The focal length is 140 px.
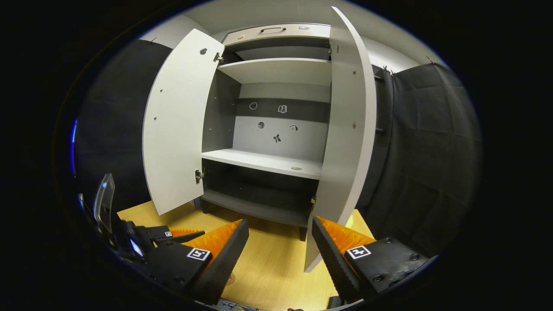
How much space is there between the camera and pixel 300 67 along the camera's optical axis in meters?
0.42

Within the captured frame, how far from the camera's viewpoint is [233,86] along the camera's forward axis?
608 millimetres

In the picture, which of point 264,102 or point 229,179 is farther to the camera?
point 229,179

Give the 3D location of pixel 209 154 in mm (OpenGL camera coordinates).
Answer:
(-281, 22, -524)

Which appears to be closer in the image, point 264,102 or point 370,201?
point 264,102

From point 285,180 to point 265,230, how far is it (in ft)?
1.04

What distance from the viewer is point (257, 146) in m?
0.72

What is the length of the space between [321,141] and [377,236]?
38.01 inches

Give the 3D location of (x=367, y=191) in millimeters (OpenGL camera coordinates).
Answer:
(727, -293, -914)

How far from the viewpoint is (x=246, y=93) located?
67.3 cm

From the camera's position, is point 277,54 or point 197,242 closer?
point 197,242

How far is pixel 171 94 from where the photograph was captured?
29.2 cm

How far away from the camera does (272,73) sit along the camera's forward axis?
513 mm

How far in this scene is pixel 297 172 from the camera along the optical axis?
0.44 metres

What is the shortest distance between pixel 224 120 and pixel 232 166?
0.32 meters

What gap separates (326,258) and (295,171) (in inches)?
14.51

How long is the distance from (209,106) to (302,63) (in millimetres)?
424

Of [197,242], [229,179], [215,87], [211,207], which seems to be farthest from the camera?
[229,179]

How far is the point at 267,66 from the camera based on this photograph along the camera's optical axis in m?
0.45

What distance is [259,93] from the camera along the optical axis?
65.7 centimetres

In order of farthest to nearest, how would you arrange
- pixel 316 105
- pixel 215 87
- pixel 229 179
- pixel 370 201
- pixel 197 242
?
pixel 370 201 > pixel 229 179 > pixel 316 105 > pixel 215 87 > pixel 197 242

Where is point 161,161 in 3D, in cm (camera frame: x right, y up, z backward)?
(-37.4, -1.0, -32.7)

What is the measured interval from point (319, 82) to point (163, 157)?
730 millimetres
